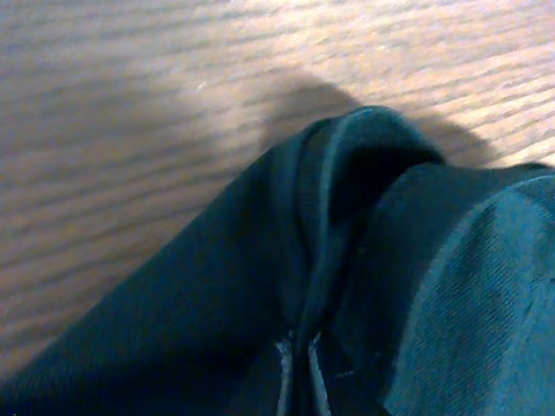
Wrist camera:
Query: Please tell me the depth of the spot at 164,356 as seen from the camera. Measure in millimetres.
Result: 92
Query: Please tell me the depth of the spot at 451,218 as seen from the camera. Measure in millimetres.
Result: 90
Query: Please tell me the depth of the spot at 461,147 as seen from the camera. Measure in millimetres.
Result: 132
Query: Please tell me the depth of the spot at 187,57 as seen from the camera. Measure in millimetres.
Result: 108
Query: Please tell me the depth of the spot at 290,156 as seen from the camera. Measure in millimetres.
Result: 102
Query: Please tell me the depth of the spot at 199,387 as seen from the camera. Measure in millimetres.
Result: 94
